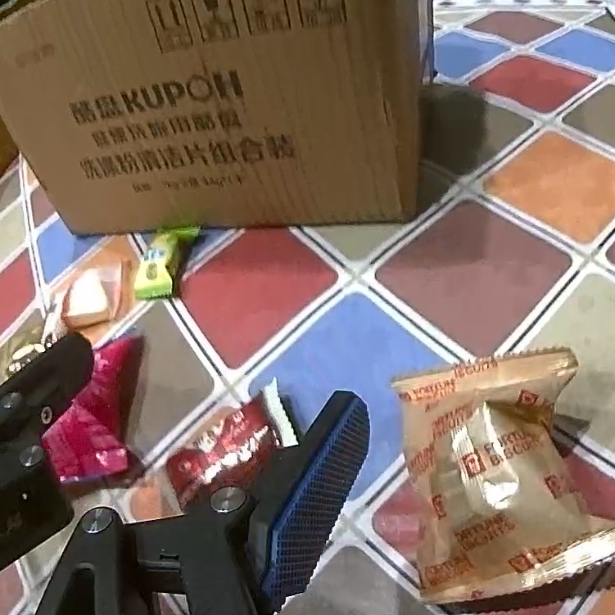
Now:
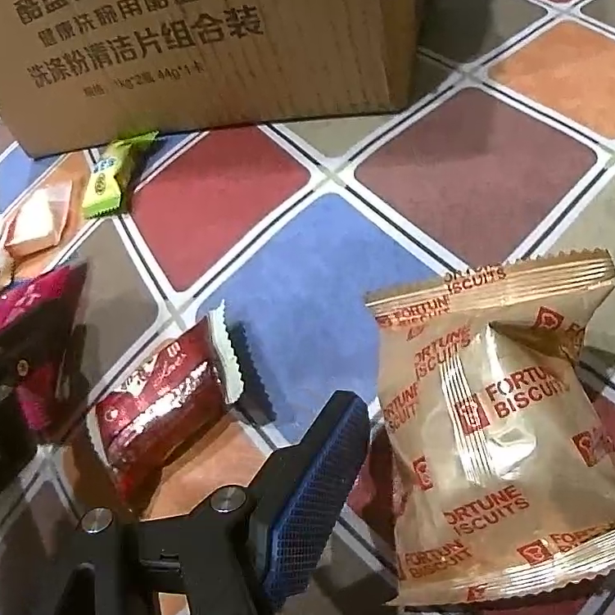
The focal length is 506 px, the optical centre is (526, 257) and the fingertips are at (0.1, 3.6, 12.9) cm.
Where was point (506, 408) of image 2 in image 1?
[498, 459]
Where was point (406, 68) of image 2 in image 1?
[413, 182]
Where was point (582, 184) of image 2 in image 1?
[560, 285]
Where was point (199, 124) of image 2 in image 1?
[237, 223]
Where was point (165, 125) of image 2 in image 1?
[206, 221]
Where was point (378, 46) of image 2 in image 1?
[392, 170]
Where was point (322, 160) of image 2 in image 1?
[347, 262]
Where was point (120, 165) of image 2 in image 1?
[170, 256]
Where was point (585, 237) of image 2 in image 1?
[561, 330]
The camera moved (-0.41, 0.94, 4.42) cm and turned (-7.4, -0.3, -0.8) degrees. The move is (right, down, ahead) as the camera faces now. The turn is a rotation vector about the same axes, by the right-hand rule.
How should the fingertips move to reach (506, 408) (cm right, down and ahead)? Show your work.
Same point in image 1: (498, 459)
Lens distortion: too large to triangulate
Depth by eye ~ 9.3 cm
Right of the camera = (x - centre x) * depth / focal length = (506 - 526) * 9.3 / 506 = -0.4 cm
Down from the camera = (y - centre y) * depth / focal length = (408 - 257) * 9.3 / 506 = 2.8 cm
Offset = (right, down, depth) - fingertips = (-0.4, 2.8, 9.3) - (0.1, 3.6, 12.9) = (-0.5, -0.8, -3.6) cm
Would closing now pinch that exact spot? maybe
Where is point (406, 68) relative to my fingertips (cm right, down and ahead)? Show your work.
Same point in image 1: (413, 182)
Lens distortion: too large to triangulate
Depth by eye ~ 18.4 cm
Right of the camera ~ -4.7 cm
Down from the camera ~ -7.4 cm
Offset = (right, down, depth) - fingertips = (-4.7, -7.4, 18.4) - (0.1, 3.6, 12.9) = (-4.8, -11.0, 5.5) cm
Would closing now pinch that exact spot? no
